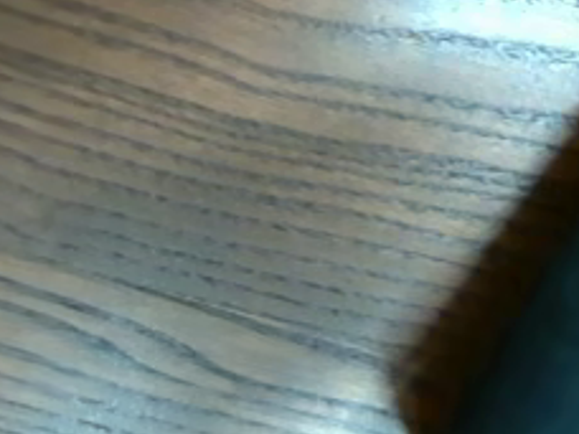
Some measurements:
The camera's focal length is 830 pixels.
Camera-to-spot at pixel (161,288) range (mm)? 173 mm
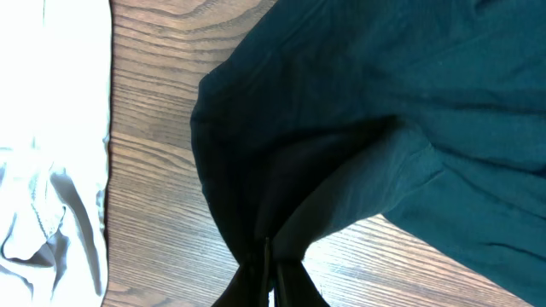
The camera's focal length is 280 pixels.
Camera-to-spot at pixel (136,20) range (mm)? 198 mm
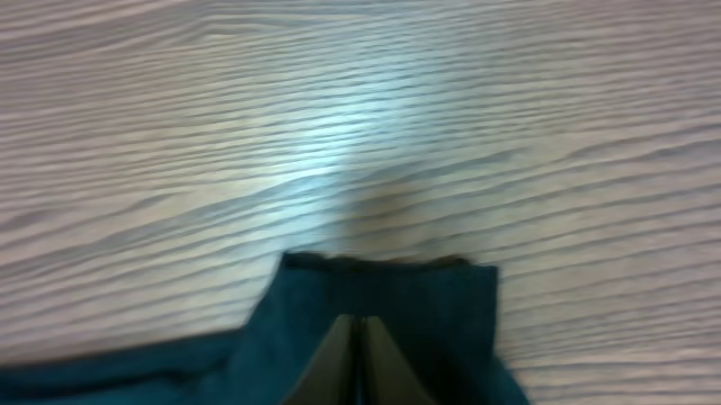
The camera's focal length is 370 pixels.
Camera-to-spot at pixel (607,154) range (mm)? 192 mm
